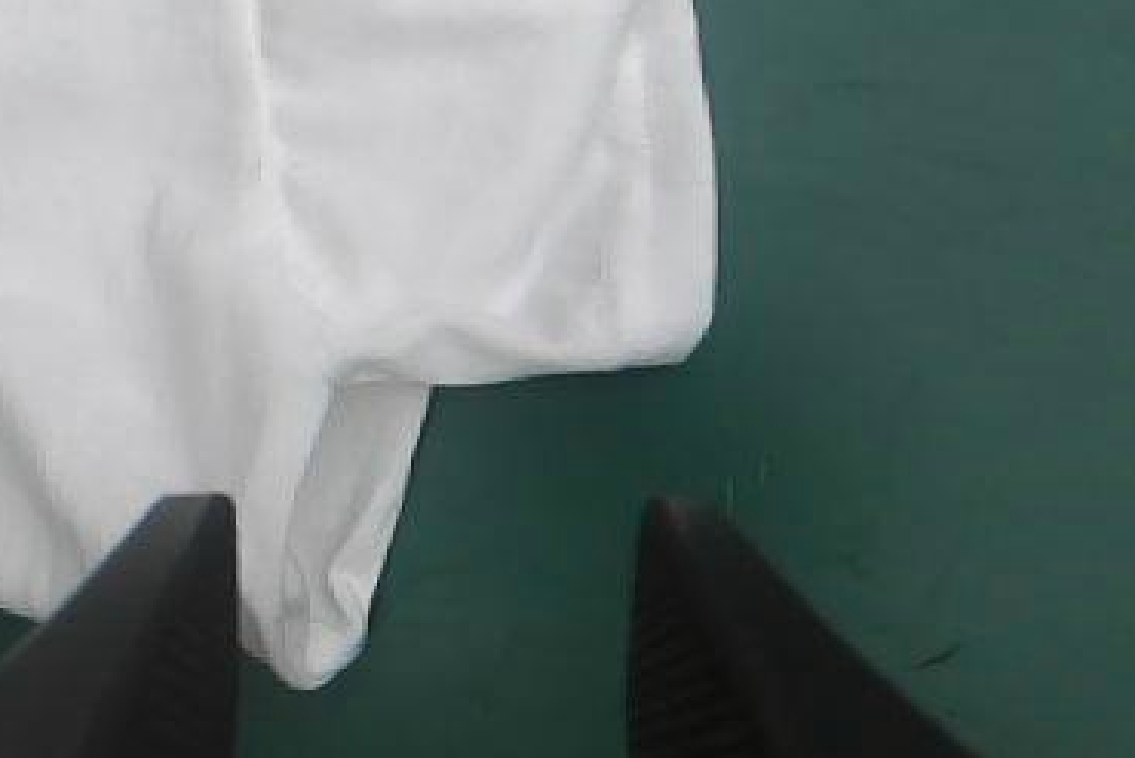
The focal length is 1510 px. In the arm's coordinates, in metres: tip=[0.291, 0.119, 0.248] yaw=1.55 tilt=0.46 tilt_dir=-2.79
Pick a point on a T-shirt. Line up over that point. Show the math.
T-shirt: pixel (452, 158)
Spot straight below the gripper: (575, 437)
Offset right in the image: about -0.022 m
Offset up in the image: about 0.052 m
Image right, in the arm's axes = (cos(yaw), sin(yaw)) = (cos(1.55), sin(1.55)) = (0.021, 1.000)
Image up, in the arm's axes = (-sin(yaw), cos(yaw)) = (-1.000, 0.021)
Move = offset right * image right + offset up * image up = -0.022 * (0.021, 1.000) + 0.052 * (-1.000, 0.021) = (-0.052, -0.021) m
Target = tip + move = (0.291, 0.119) + (-0.052, -0.021) = (0.239, 0.098) m
Length of the move = sqrt((-0.052)^2 + (-0.021)^2) = 0.056 m
Already lined up (within 0.02 m)? 0.056 >= 0.02, so no
